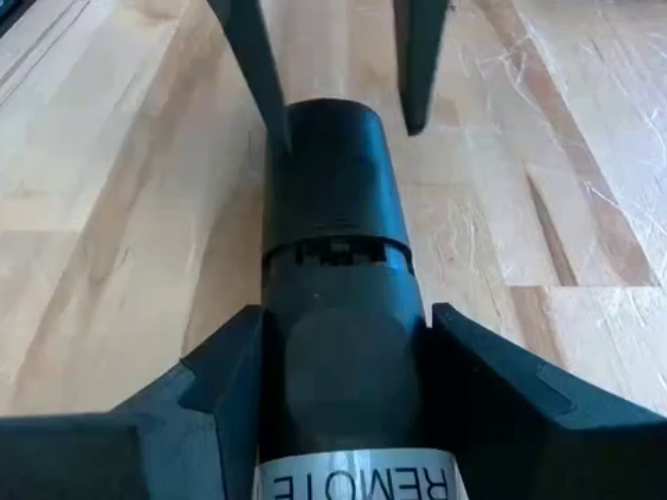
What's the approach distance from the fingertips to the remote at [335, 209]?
17 mm forward.
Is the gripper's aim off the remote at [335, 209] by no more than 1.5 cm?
no
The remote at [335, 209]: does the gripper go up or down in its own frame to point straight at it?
Up.
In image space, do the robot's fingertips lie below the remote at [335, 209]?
Yes.
